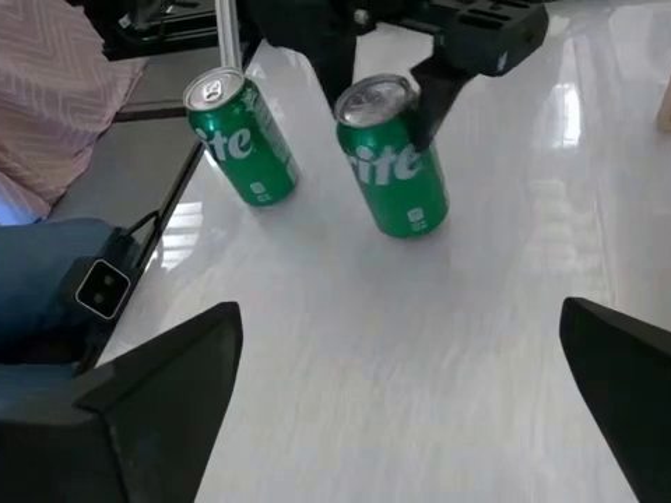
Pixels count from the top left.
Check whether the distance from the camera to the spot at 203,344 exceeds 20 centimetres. No
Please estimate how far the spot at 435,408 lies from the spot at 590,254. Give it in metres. 0.169 metres
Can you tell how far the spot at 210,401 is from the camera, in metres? 0.091 metres
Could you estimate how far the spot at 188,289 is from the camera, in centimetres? 44.1 centimetres
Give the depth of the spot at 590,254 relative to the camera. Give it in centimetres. 34.2 centimetres
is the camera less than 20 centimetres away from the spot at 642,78 No
